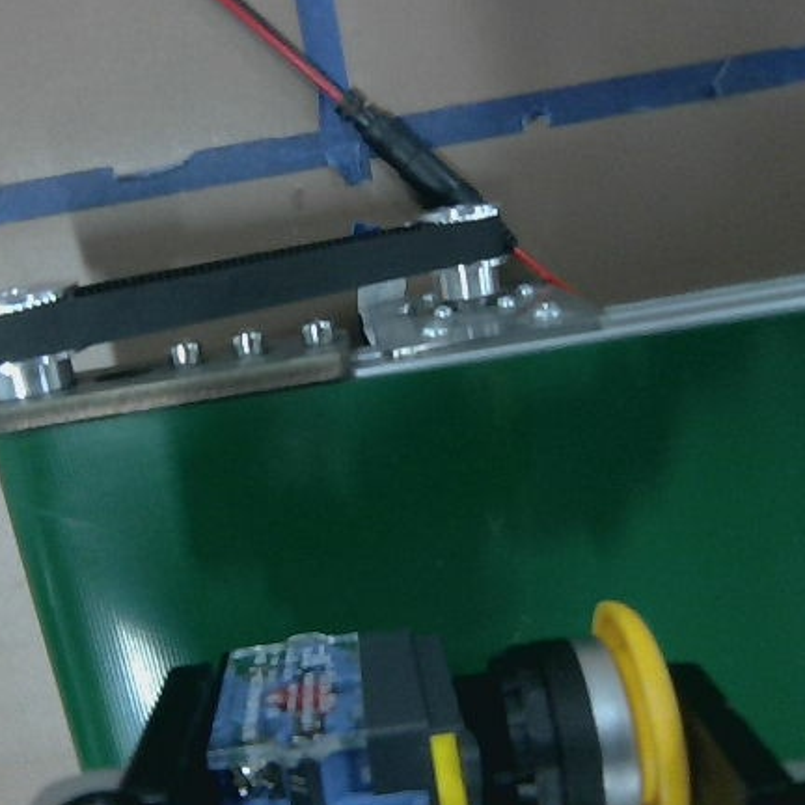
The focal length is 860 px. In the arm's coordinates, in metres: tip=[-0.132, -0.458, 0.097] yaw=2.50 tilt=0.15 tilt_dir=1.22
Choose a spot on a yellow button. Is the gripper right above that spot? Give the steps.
Yellow button: at (455, 716)
Going straight down, the gripper lands at: (413, 615)
Error right in the image ≈ 0.000 m
Error up in the image ≈ 0.016 m (measured parallel to the ground, though from here the point appears below the landing spot)
Image right, in the arm's axes = (cos(yaw), sin(yaw)) = (cos(2.50), sin(2.50)) = (-0.801, 0.598)
Image up, in the arm's axes = (-sin(yaw), cos(yaw)) = (-0.598, -0.801)
Move = error right * image right + error up * image up = 0.000 * (-0.801, 0.598) + 0.016 * (-0.598, -0.801) = (-0.010, -0.013) m
New position = tip + move = (-0.132, -0.458) + (-0.010, -0.013) = (-0.142, -0.471) m
Length of the move = sqrt((-0.010)^2 + (-0.013)^2) = 0.016 m
Lined up (within 0.02 m)? 0.016 < 0.02, so yes
